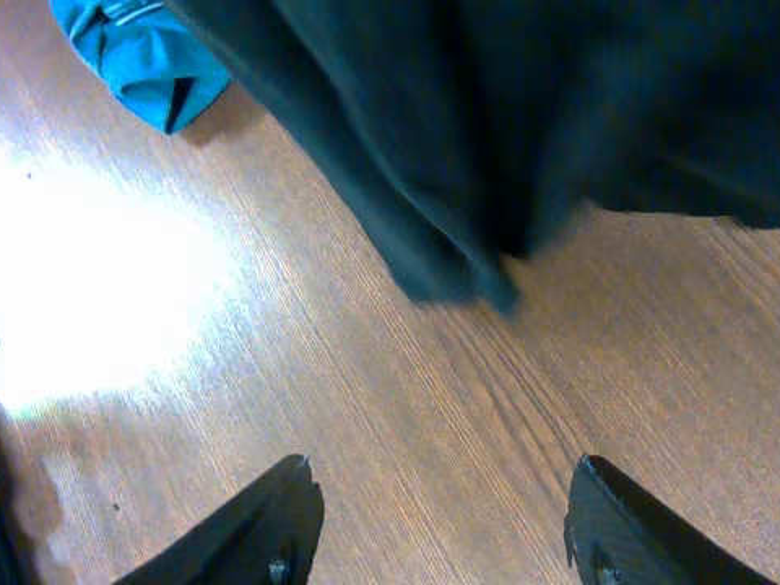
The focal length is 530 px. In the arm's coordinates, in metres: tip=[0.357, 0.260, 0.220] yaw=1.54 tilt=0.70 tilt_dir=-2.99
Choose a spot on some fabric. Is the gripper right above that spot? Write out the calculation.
Fabric: pixel (163, 73)
Where the gripper would land: (504, 448)
Error right in the picture ≈ -0.229 m
Error up in the picture ≈ 0.251 m
Picture right, in the arm's axes = (cos(yaw), sin(yaw)) = (cos(1.54), sin(1.54)) = (0.031, 1.000)
Picture up, in the arm's axes = (-sin(yaw), cos(yaw)) = (-1.000, 0.031)
Move = error right * picture right + error up * picture up = -0.229 * (0.031, 1.000) + 0.251 * (-1.000, 0.031) = (-0.258, -0.221) m
Goal = tip + move = (0.357, 0.260) + (-0.258, -0.221) = (0.099, 0.039) m
Distance to move = sqrt((-0.258)^2 + (-0.221)^2) = 0.340 m
Lined up (within 0.02 m)? 0.340 >= 0.02, so no
